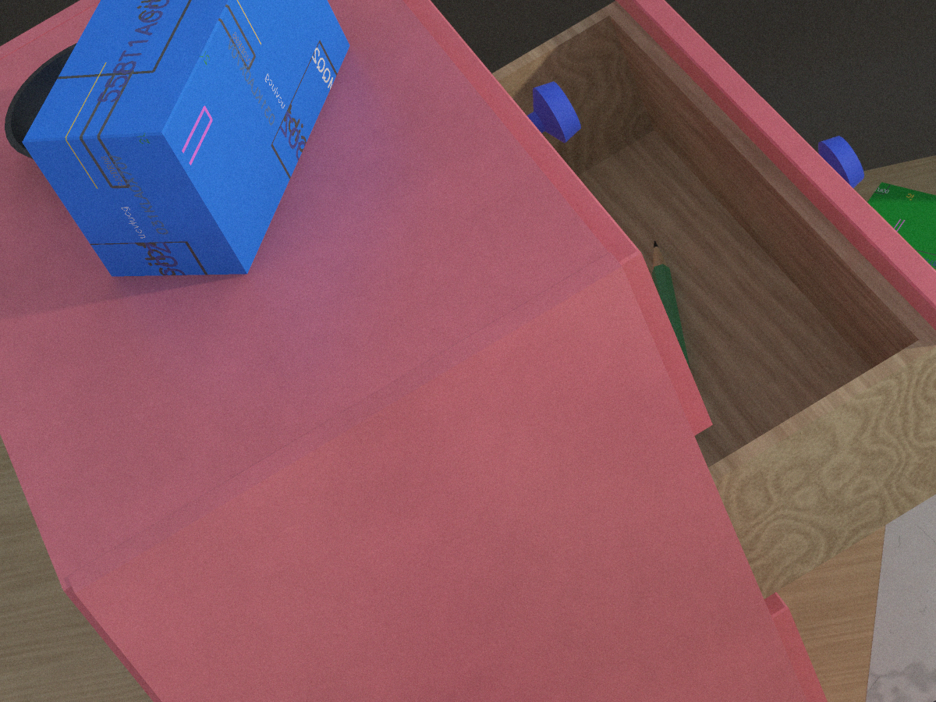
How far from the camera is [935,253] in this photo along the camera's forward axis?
130.9 centimetres

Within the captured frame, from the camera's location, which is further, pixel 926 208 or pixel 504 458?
pixel 926 208

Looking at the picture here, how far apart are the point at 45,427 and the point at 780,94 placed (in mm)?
825

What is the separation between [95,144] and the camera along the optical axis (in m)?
0.828

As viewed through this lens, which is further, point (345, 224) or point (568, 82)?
point (568, 82)

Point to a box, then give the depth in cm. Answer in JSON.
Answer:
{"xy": [185, 126], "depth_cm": 82.5}

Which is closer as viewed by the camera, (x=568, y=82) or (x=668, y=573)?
(x=668, y=573)

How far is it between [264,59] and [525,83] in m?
0.287

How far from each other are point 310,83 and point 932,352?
281 mm

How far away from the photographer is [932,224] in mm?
1325

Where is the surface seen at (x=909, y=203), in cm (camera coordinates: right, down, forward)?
(26.9, -9.0, 134.3)

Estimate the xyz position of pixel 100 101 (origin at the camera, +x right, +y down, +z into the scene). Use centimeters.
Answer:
(-14.0, -9.5, 83.8)

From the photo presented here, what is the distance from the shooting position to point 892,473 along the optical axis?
956mm

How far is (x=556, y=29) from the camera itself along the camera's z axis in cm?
151.3

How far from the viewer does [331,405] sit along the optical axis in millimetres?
802

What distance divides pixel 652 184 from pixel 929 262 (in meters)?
0.227

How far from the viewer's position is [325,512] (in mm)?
809

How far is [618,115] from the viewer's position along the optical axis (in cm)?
117.8
